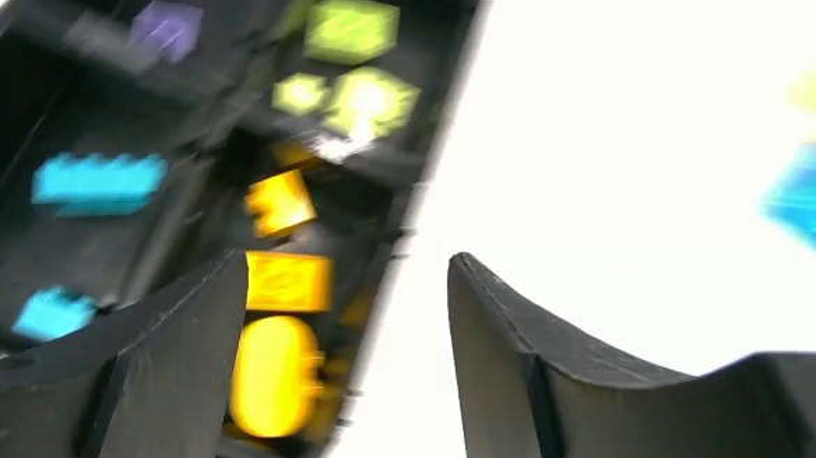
Q1. Is my hand over to the right of the purple brick located at (168, 25)? Format: JSON
A1. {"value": true}

Q2. What 3D move in camera directions (left/right, up/down, forward/back) takes the black tray located at (53, 81) to the position of the purple brick located at (168, 25)? Give it in metres. Positive means right and down and forward. Format: JSON
A2. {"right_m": 0.066, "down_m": -0.038, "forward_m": 0.014}

